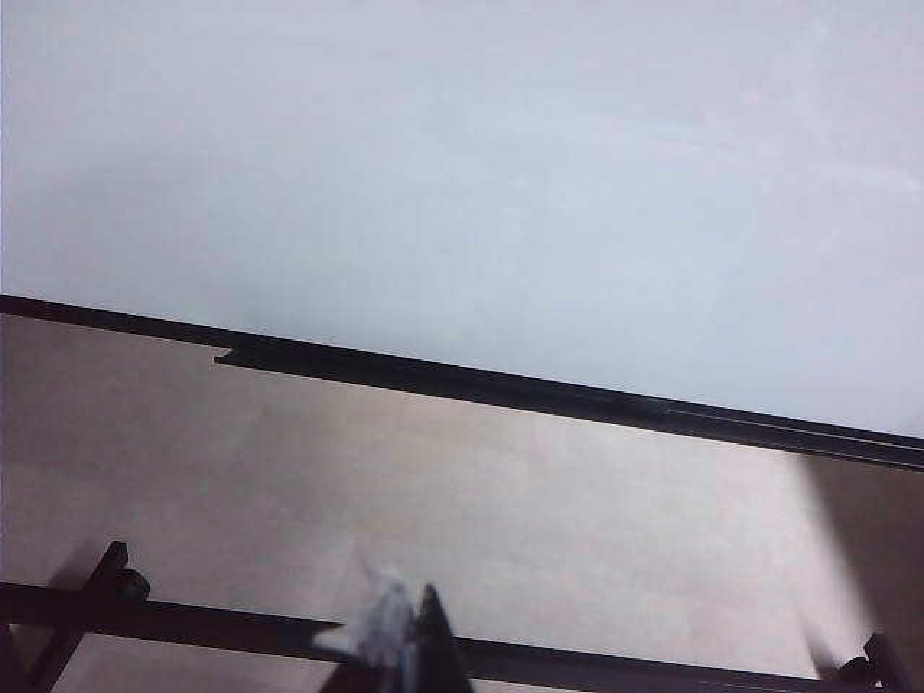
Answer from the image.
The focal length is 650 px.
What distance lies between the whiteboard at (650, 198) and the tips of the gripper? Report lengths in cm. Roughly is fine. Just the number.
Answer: 39
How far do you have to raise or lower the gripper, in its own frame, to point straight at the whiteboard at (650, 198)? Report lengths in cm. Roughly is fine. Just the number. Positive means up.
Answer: -5
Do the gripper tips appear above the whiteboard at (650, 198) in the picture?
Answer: no
